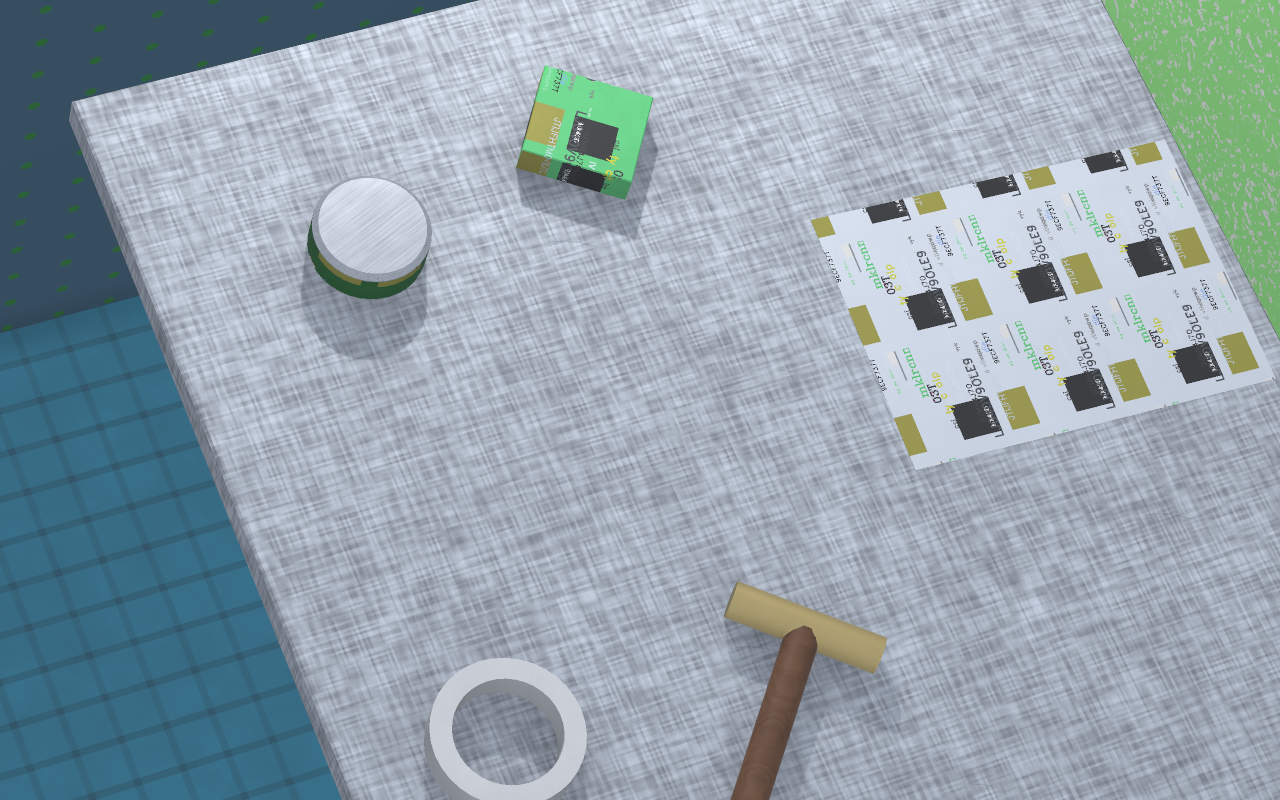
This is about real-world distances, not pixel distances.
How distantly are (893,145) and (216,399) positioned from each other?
557 mm

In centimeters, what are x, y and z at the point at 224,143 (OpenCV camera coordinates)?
(-29.6, -18.3, 269.3)

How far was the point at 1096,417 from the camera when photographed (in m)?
2.738

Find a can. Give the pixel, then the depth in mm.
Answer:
(369,237), 2642 mm

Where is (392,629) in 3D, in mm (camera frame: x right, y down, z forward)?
(-167, 155, 2549)

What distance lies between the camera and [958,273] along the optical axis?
2770 mm

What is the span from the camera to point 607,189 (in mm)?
2732

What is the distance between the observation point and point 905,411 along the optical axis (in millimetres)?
2707

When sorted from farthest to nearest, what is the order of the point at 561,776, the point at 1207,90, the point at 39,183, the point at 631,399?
1. the point at 39,183
2. the point at 1207,90
3. the point at 631,399
4. the point at 561,776

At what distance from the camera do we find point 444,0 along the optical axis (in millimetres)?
3358

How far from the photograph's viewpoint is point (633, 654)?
2577 mm

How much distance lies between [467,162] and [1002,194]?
0.403m

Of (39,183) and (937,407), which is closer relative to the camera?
(937,407)

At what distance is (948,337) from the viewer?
2.743m

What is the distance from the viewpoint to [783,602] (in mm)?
2590

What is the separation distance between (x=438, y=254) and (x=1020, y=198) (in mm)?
446

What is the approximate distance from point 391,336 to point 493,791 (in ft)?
1.159

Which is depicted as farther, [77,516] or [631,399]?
[77,516]
